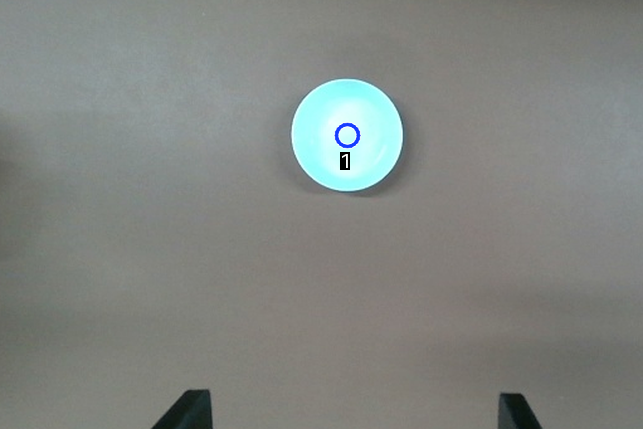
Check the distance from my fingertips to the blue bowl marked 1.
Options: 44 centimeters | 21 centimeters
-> 44 centimeters
